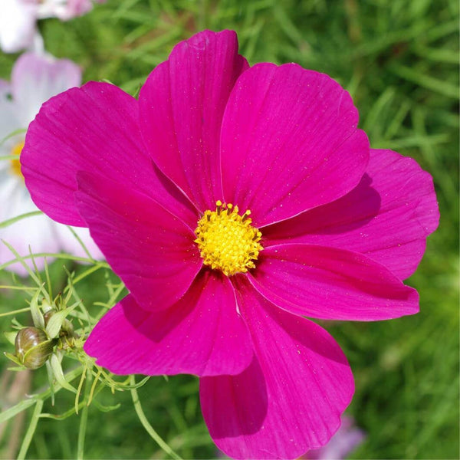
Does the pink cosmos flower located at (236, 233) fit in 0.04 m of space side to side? no
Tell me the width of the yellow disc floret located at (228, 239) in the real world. about 0.014 m
